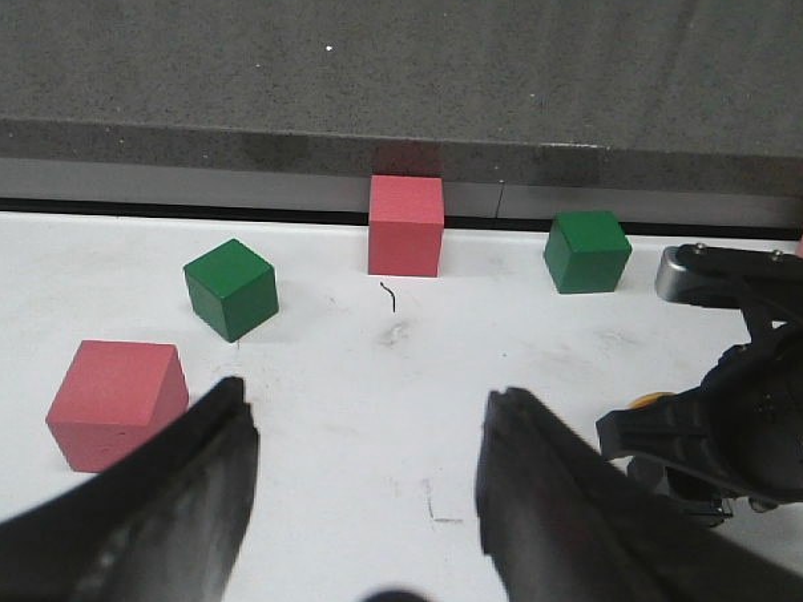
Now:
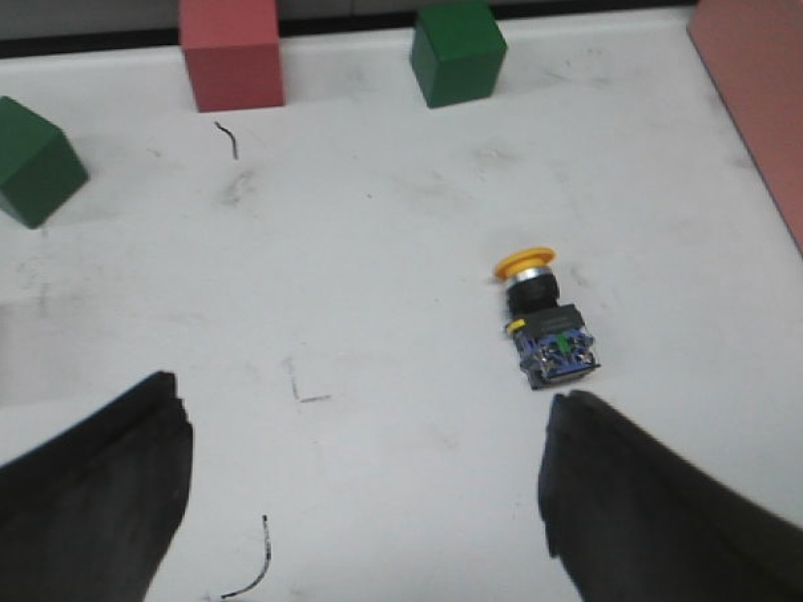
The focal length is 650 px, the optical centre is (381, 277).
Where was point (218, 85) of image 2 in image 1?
[389, 253]
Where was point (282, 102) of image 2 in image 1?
[436, 274]
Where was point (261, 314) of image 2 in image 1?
[405, 437]
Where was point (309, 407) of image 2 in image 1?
[442, 526]
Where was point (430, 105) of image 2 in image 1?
[559, 291]
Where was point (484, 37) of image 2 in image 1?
[612, 238]
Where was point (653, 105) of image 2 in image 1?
hidden
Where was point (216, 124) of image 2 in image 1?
[381, 284]
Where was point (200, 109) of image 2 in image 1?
[369, 272]
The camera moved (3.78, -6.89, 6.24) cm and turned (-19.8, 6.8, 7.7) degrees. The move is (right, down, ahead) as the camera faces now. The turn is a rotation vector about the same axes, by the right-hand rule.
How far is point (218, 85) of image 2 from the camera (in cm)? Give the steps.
In image 1: (389, 253)
Lens distortion: small
Without the rotation = (389, 253) rotated by (19.8, -6.8, -7.7) degrees = (289, 20)
Disparity in x = 289 - 218 = 71 px
Pixels from centre = 289 - 381 = -92 px
Depth = (focal length * move right - pixels from centre * move ahead) / disparity = (650 * 3.78 - (-92) * 6.24) / 71 = (2457 - (-574.08)) / 71 = 3031.08 / 71 = 42.7 cm
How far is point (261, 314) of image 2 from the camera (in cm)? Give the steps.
In image 1: (405, 437)
Lens distortion: small
Without the rotation = (405, 437) rotated by (19.8, -6.8, -7.7) degrees = (333, 210)
Disparity in y = 210 - 314 = -104 px
Pixels from centre = 210 - 277 = -67 px
Depth = (focal length * move down - pixels from centre * move ahead) / disparity = (650 * (-6.89) - (-67) * 6.24) / (-104) = (-4478.5 - (-418.08)) / (-104) = -4060.42 / (-104) = 39.0 cm
